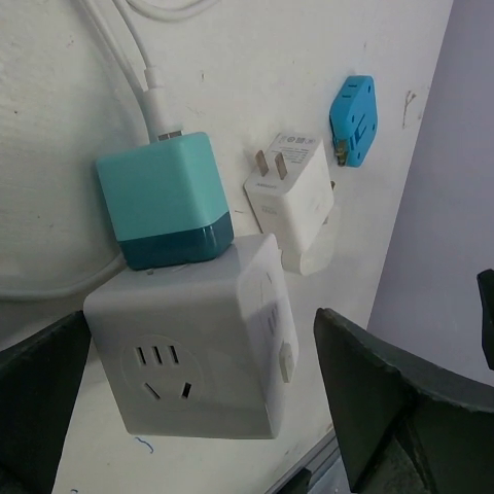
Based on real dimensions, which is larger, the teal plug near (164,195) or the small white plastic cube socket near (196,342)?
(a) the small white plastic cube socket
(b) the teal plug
(a)
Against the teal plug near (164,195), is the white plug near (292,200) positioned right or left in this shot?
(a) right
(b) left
(a)
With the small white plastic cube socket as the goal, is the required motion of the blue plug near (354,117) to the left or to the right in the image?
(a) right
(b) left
(b)
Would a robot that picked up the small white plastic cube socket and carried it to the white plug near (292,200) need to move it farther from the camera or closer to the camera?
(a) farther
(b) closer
(a)
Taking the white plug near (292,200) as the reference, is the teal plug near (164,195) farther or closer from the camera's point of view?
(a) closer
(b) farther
(a)
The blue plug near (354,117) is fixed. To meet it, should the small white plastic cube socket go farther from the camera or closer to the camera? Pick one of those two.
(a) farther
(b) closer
(a)
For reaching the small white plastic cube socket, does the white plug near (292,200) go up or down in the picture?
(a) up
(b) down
(b)
